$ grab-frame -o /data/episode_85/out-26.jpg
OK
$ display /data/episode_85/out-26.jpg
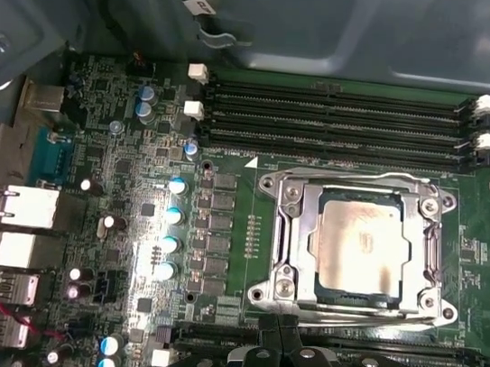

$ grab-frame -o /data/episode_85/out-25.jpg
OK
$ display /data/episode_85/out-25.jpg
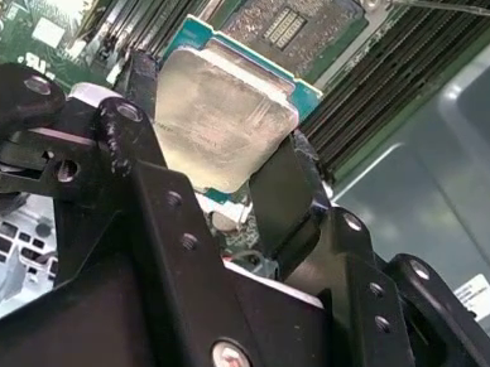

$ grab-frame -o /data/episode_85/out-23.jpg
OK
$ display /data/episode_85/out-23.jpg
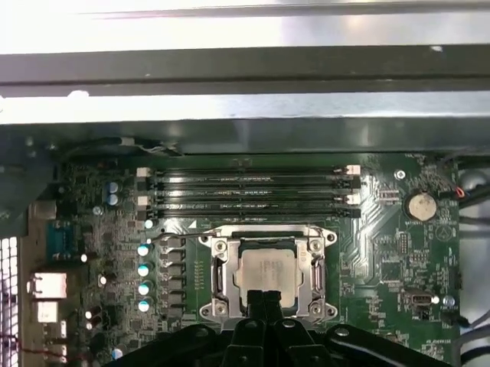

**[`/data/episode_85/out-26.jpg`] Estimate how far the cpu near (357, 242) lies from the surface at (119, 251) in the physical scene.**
11.6 cm.

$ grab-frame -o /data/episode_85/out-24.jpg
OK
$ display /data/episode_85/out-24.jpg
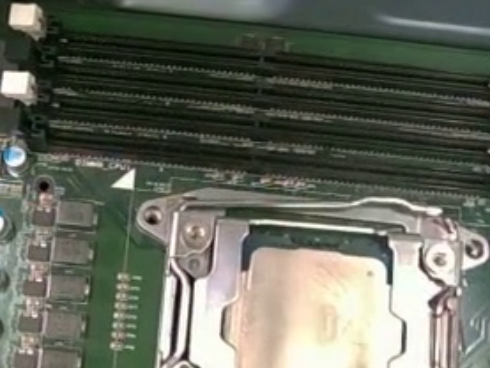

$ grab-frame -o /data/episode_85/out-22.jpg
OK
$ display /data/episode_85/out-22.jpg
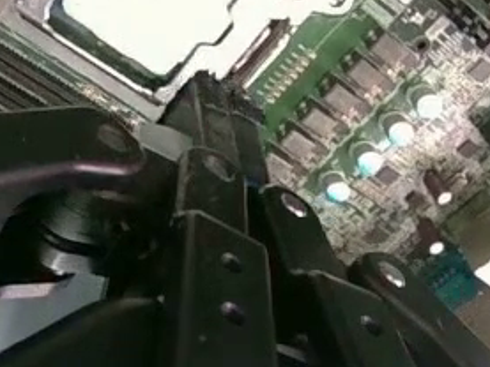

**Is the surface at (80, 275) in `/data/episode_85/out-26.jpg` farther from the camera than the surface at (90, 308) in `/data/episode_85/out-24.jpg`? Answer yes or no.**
No.

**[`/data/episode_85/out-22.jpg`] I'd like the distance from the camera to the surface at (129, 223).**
11.1 cm.

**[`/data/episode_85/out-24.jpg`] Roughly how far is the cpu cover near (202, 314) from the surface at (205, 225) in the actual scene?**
2.5 cm.

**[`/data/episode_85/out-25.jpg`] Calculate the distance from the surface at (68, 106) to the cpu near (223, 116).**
4.9 cm.

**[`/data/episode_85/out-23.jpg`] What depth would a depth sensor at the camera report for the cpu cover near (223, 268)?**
22.2 cm.

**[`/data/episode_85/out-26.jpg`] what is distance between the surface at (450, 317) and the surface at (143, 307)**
14.9 cm.

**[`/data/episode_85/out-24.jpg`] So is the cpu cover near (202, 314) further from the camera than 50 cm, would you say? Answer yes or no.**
No.

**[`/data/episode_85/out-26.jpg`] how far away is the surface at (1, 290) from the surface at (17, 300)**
0.8 cm.

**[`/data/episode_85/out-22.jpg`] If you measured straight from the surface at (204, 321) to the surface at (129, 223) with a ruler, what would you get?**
3.6 cm.

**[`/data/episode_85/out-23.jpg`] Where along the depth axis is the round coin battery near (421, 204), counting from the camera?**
21.9 cm.

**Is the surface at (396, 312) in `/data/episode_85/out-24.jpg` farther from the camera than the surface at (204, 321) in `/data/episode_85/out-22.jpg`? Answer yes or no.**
Yes.

